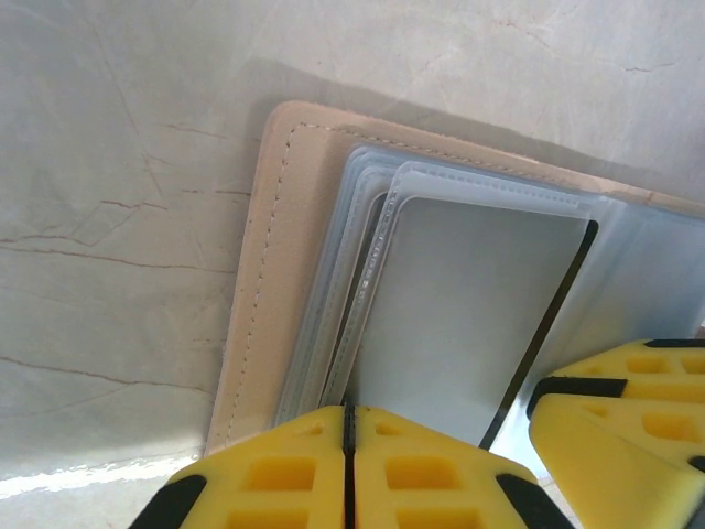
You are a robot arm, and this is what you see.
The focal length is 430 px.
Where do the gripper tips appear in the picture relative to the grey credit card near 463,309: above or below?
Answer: below
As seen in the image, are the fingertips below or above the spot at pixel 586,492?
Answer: above
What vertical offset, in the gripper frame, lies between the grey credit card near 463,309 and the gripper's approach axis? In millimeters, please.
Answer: up: 16 millimeters
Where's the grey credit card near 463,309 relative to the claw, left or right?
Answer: right
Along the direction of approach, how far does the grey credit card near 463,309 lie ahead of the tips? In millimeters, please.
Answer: 23 millimeters
